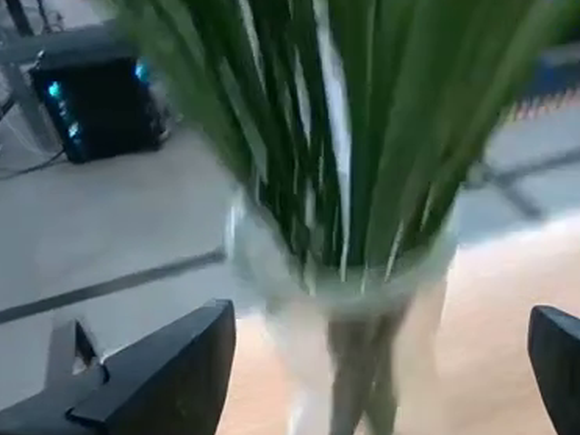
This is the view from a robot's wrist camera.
* **the point at column 93, row 268 distance to camera:** 6.4 ft
* **further back: the point at column 46, row 2 or the point at column 111, row 222:** The point at column 46, row 2
* **camera range to the point at column 8, row 222:** 7.5 ft
* **measured depth of the point at column 163, row 166:** 8.2 ft
* **the point at column 127, row 182 z distance from camera:** 8.0 ft
* **d(the point at column 93, row 268, the point at column 127, row 182):** 1.9 ft
* **distance between the point at column 46, row 2 and the point at column 163, row 166:** 4.0 ft
